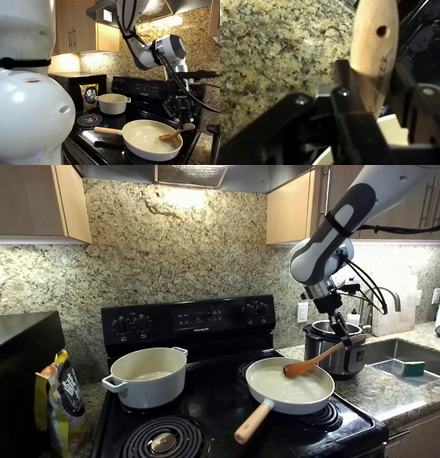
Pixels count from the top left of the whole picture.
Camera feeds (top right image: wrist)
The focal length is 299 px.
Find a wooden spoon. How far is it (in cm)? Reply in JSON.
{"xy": [370, 46], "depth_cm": 14.6}
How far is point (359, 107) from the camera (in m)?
0.11
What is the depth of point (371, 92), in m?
0.15
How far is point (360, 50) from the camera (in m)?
0.15
